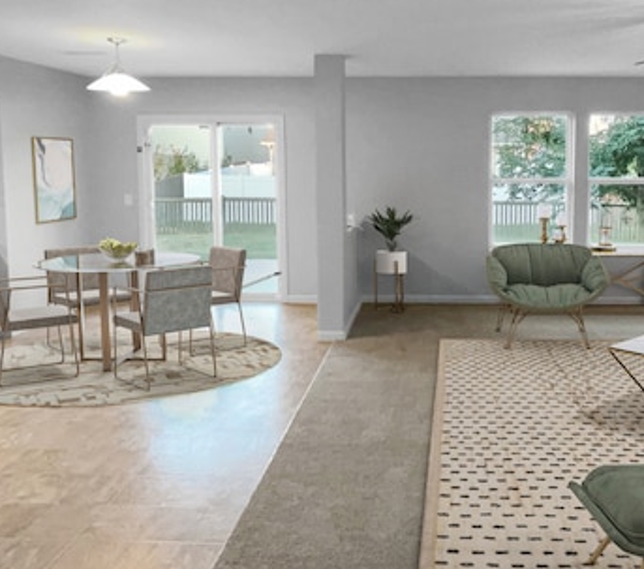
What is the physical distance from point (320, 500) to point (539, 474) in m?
1.06

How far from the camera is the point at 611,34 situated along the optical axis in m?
7.24

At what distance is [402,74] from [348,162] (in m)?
1.07

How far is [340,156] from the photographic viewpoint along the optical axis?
9124mm

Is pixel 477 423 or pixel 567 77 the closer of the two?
pixel 477 423

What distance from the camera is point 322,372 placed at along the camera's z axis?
24.9 feet

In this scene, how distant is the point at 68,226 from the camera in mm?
10716

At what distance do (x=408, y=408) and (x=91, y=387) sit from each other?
2.21m

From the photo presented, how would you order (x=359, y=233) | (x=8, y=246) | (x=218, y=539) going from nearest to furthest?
(x=218, y=539) < (x=8, y=246) < (x=359, y=233)

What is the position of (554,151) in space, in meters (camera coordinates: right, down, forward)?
(2.40, -1.37, 11.07)

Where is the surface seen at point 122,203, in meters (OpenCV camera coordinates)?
(-2.03, -0.82, 11.35)

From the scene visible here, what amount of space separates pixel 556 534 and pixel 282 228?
24.1ft

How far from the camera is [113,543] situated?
4255mm

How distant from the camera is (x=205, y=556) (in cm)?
408

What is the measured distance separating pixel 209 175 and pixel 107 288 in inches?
140

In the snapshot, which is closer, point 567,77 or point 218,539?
point 218,539

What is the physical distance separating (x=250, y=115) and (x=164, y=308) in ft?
14.4

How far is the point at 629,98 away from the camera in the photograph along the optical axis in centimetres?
1079

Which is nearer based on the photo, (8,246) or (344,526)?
(344,526)

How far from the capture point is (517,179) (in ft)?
36.4

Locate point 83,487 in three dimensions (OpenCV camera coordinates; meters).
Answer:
(-1.10, 0.94, 5.03)

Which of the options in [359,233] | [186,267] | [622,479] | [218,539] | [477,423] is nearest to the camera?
[622,479]

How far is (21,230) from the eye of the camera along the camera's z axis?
971 centimetres
